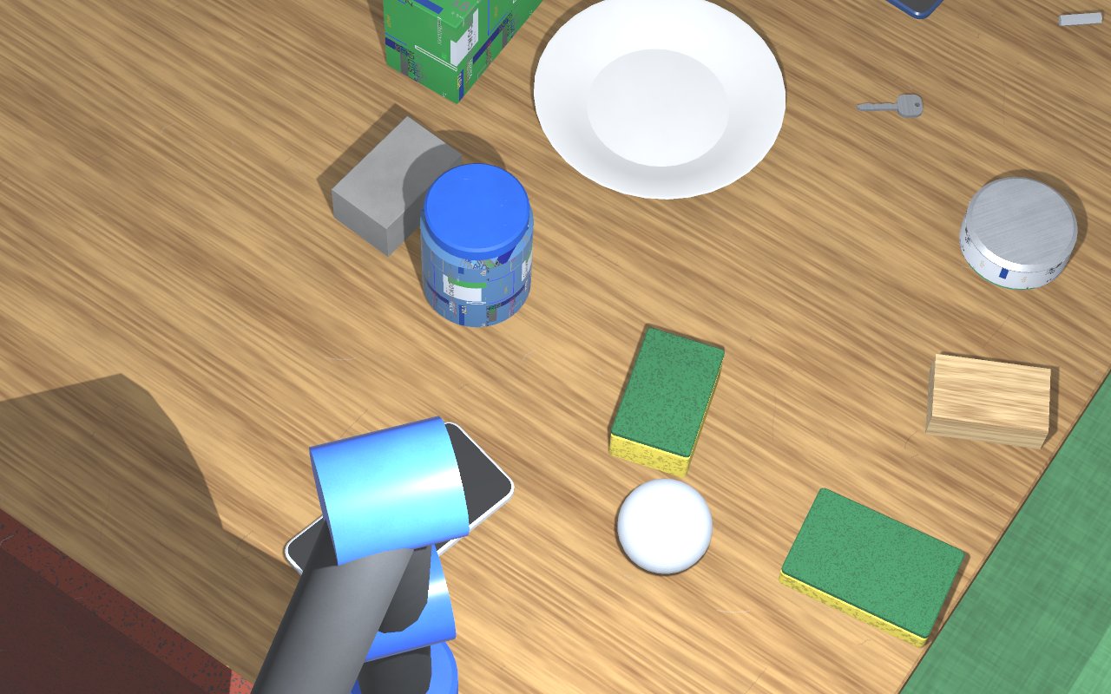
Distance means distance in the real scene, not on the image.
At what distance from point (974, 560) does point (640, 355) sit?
28.1 cm

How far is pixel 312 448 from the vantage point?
119.0 centimetres

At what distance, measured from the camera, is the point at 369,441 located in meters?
1.19

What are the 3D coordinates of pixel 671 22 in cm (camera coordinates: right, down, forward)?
(9.3, -26.1, 183.0)

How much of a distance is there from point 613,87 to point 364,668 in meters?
0.56

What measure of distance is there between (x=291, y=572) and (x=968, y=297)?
0.55 m

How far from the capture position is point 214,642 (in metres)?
1.58

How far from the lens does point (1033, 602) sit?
2.48 m

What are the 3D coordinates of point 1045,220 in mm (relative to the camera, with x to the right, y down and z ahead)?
(371, -96, 1725)

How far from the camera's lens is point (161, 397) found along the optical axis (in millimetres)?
1669

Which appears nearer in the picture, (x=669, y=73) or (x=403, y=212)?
(x=403, y=212)

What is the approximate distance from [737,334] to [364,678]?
40.9 cm

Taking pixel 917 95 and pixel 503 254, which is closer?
pixel 503 254

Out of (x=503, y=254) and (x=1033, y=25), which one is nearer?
(x=503, y=254)

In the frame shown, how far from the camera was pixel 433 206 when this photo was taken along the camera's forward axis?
1.62 meters

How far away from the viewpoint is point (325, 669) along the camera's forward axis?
3.938 ft

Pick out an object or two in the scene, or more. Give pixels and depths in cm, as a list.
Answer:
- ball (665, 526): 156.2 cm
- sponge (871, 566): 159.5 cm

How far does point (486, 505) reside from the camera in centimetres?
162.6
